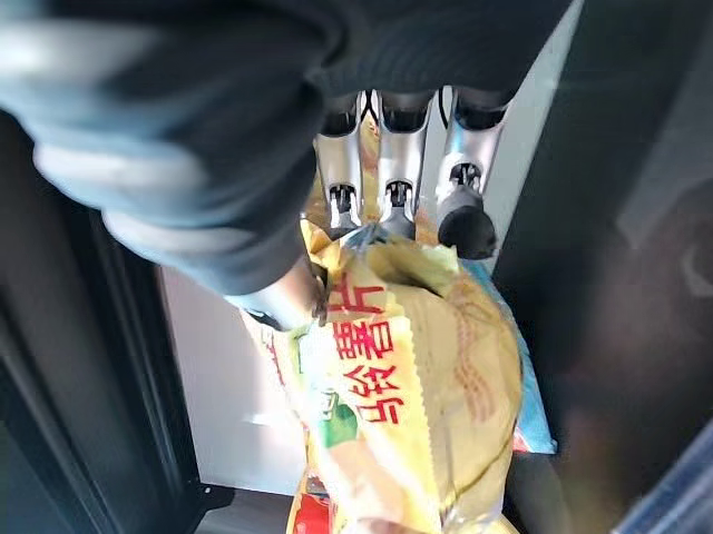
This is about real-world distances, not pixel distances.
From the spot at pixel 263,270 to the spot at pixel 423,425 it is 6.2 centimetres.
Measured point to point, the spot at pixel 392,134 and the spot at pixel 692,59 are 12.8 centimetres apart.
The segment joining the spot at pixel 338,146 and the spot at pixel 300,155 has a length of 7.9 centimetres.
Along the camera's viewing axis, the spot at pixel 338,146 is 13.6 centimetres out.
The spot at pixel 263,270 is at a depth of 7.7 centimetres.
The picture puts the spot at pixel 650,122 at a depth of 16.3 centimetres.
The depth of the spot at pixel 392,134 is 12.9 centimetres.
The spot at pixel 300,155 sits 6.3 centimetres from the camera.
